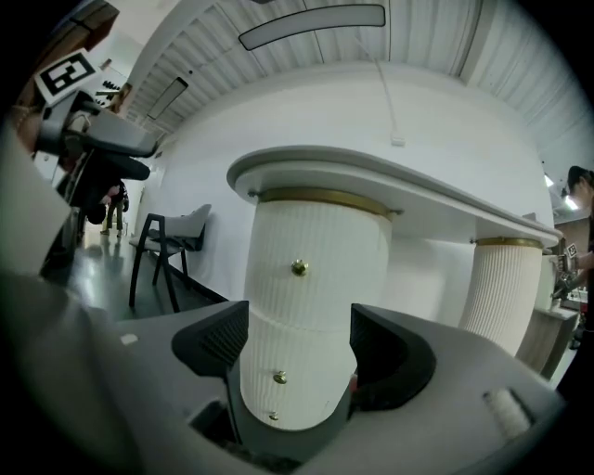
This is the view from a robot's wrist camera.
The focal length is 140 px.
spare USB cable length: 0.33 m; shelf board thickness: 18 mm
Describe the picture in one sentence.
A fisheye view past a gripper's dark jaws shows a white desk or vanity with ribbed, rounded pedestals against a white wall, with a chair to the left and people at the edges.

Which is nearer to us in this shot, the surface at (378, 159) or the surface at (196, 157)?
The surface at (378, 159).

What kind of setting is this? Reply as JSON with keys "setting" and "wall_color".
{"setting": "indoor room", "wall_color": "white"}

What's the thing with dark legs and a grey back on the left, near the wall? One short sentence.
It's a chair.

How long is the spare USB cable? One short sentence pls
The spare USB cable is 0.33 m long.

Camera-to-small gold knob @ (300, 269) range?
8.2 inches.

